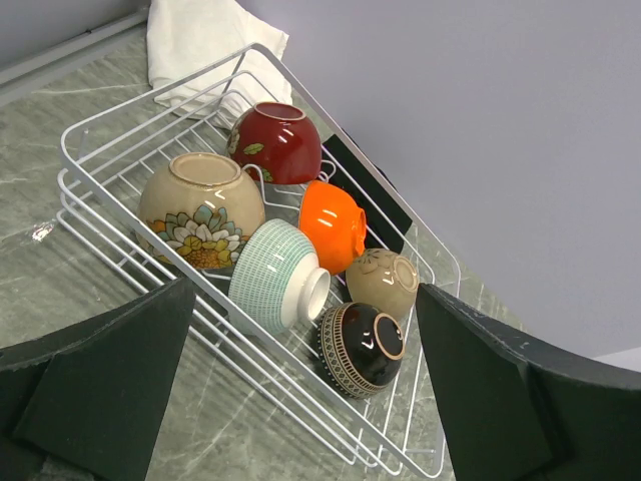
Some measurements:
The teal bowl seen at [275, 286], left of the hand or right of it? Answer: left
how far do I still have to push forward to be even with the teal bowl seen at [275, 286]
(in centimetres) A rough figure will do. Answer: Roughly 10 centimetres.
